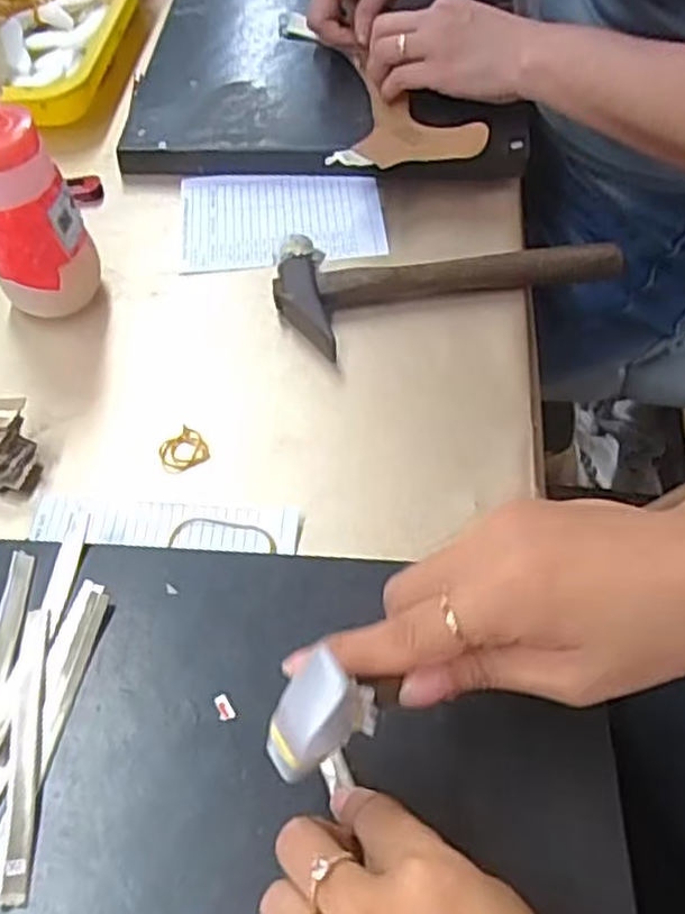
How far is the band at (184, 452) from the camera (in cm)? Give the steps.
Endpoints: (162, 465), (203, 436)
Actual size ≈ 2.9 cm
Size in the image = √((203 - 162)² + (465 - 436)²) = 50 px
Focal length ≈ 820 px
Distance from the camera = focal length × actual size / size in the image = 820 × 2.9 / 50 = 47.6 cm
